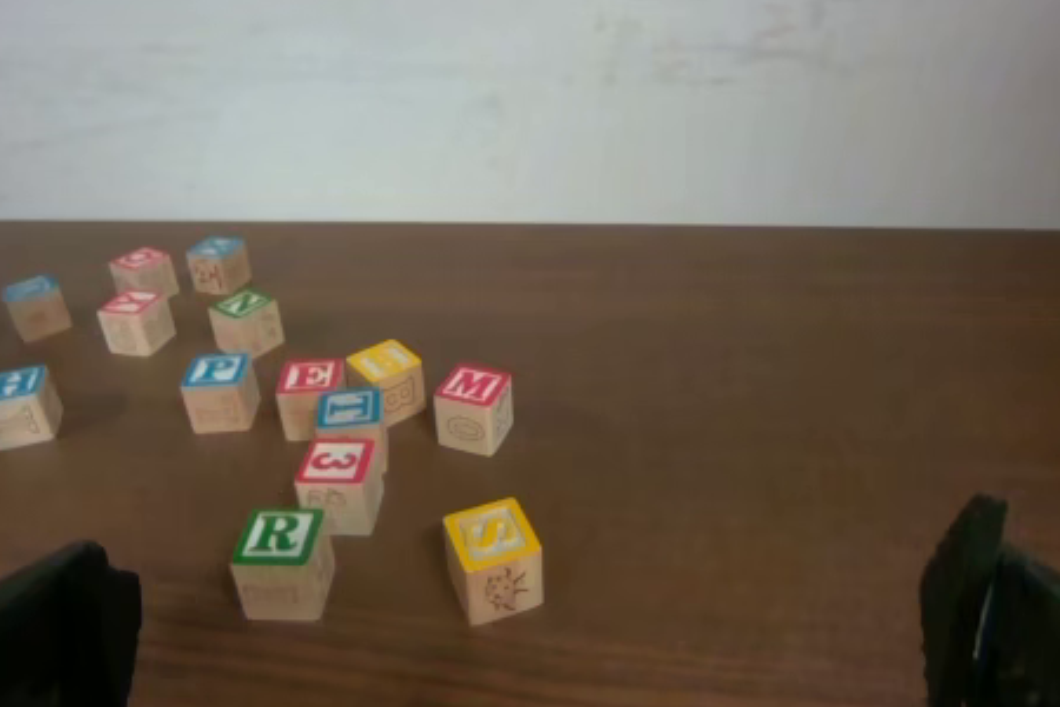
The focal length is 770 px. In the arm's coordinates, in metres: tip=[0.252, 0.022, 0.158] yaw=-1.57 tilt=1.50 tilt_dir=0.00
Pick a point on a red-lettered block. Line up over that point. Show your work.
Red-lettered block: pixel (474, 397)
Spot straight below the gripper: below the image
Error right in the image ≈ -0.017 m
Error up in the image ≈ 0.240 m
Image right, in the arm's axes = (cos(yaw), sin(yaw)) = (cos(-1.57), sin(-1.57)) = (0.001, -1.000)
Image up, in the arm's axes = (-sin(yaw), cos(yaw)) = (1.000, 0.001)
Move = error right · image right + error up · image up = -0.017 · (0.001, -1.000) + 0.240 · (1.000, 0.001) = (0.240, 0.017) m
Goal = tip + move = (0.252, 0.022) + (0.240, 0.017) = (0.492, 0.039) m
Length of the move = √(0.240² + 0.017²) = 0.241 m
Lined up already (within 0.02 m)? 0.241 ≥ 0.02, so no
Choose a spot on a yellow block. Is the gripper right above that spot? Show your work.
Yellow block: pixel (488, 531)
Spot straight below the gripper: below the image
Error right in the image ≈ -0.010 m
Error up in the image ≈ 0.150 m
Image right, in the arm's axes = (cos(yaw), sin(yaw)) = (cos(-1.57), sin(-1.57)) = (0.001, -1.000)
Image up, in the arm's axes = (-sin(yaw), cos(yaw)) = (1.000, 0.001)
Move = error right · image right + error up · image up = -0.010 · (0.001, -1.000) + 0.150 · (1.000, 0.001) = (0.150, 0.010) m
Goal = tip + move = (0.252, 0.022) + (0.150, 0.010) = (0.402, 0.032) m
Length of the move = √(0.150² + 0.010²) = 0.150 m
Lined up (within 0.02 m)? 0.150 ≥ 0.02, so no
